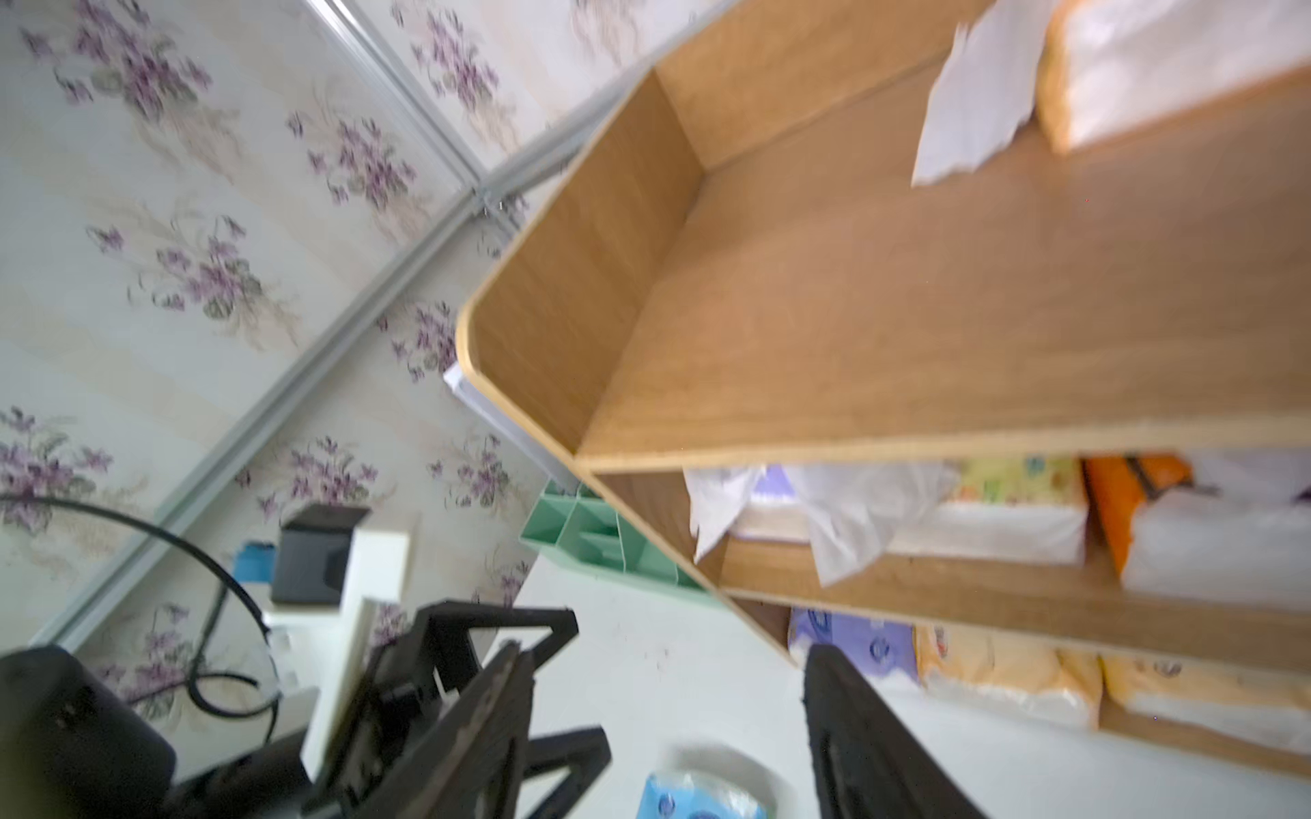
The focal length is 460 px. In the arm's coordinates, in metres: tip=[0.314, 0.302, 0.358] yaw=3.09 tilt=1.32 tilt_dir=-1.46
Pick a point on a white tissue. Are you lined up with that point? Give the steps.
White tissue: at (980, 97)
Going straight down, the gripper lands at: (742, 721)
Offset right in the picture ~ 0.148 m
Offset up in the picture ~ 0.201 m
Picture right, in the arm's axes = (cos(yaw), sin(yaw)) = (cos(3.09), sin(3.09)) = (-0.999, 0.052)
Picture up, in the arm's axes = (-sin(yaw), cos(yaw)) = (-0.052, -0.999)
Move = offset right * picture right + offset up * picture up = 0.148 * (-0.999, 0.052) + 0.201 * (-0.052, -0.999) = (-0.158, -0.193) m
New position = tip + move = (0.314, 0.302) + (-0.158, -0.193) = (0.156, 0.109) m
Length of the move = sqrt((-0.158)**2 + (-0.193)**2) = 0.249 m
Lined up (within 0.02 m)? 0.249 >= 0.02, so no
